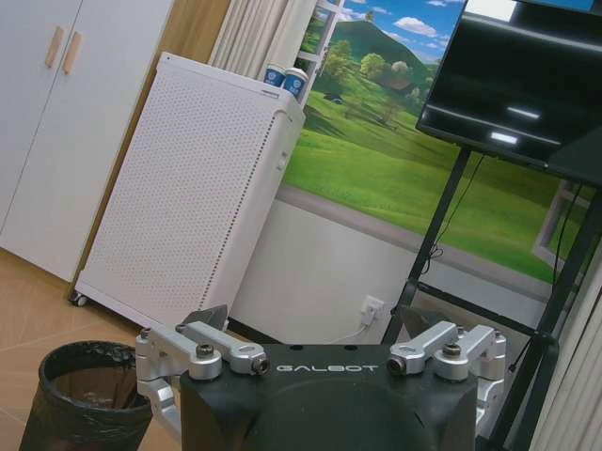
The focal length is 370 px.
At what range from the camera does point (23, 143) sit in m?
1.513

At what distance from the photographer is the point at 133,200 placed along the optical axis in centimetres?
140.4

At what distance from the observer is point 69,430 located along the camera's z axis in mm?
611

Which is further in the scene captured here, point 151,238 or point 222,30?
point 222,30

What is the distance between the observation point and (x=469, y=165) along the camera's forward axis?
1.594 m

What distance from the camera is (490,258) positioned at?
156.8 cm

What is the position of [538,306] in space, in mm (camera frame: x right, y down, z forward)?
(1007, 324, 1521)

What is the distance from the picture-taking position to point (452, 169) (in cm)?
149.6

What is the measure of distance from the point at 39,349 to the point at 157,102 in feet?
3.047

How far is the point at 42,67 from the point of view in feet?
4.923

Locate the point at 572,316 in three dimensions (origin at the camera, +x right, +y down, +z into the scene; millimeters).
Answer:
(1069, 338, 1415)

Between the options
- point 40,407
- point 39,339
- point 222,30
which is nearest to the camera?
point 40,407

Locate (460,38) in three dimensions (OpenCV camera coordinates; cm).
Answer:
(62.1, -72.3, 138.3)

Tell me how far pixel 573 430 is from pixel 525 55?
138.7 centimetres

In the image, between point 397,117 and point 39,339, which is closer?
point 39,339

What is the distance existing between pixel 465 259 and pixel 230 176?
105.3cm

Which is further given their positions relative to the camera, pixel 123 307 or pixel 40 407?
pixel 123 307

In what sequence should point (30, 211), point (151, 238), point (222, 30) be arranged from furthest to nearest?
1. point (222, 30)
2. point (30, 211)
3. point (151, 238)

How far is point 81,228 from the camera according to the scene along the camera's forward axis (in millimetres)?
1446

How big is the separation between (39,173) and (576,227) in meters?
2.209

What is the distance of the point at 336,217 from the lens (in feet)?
5.649

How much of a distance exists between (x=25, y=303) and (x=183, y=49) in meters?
1.166

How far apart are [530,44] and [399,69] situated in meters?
0.521
